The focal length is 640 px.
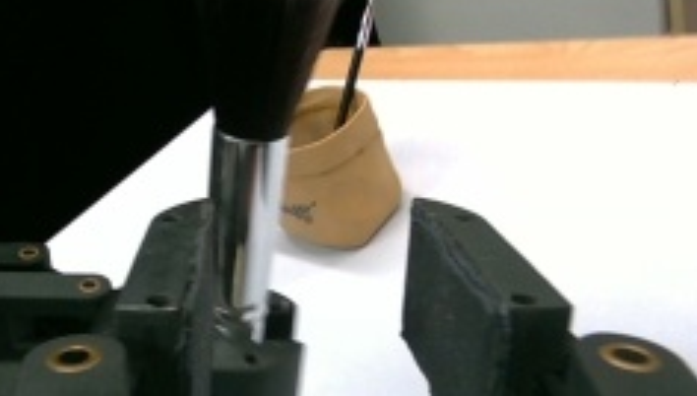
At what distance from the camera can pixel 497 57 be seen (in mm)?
568

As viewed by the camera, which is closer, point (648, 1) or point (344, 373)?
point (344, 373)

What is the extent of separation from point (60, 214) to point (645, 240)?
111.6 centimetres

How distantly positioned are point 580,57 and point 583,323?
0.286 m

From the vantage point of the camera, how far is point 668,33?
149.5cm

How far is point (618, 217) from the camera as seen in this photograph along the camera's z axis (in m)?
0.343

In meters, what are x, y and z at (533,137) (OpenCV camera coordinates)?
(0.113, -0.038, 0.423)

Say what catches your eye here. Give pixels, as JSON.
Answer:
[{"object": "bristles", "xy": [264, 36]}]

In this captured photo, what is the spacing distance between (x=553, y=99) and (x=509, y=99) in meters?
0.031

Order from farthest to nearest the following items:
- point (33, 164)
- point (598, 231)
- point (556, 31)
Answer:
point (556, 31)
point (33, 164)
point (598, 231)

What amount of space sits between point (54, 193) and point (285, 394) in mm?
1191

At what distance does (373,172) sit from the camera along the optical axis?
375mm

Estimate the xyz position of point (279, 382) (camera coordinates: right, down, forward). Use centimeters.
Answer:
(-1.4, 3.6, 12.3)

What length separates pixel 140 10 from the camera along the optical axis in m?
1.249

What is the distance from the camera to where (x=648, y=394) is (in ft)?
0.216

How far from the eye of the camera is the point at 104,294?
14.1 centimetres

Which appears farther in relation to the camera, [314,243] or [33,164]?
[33,164]

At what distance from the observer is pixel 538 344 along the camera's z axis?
0.249 feet
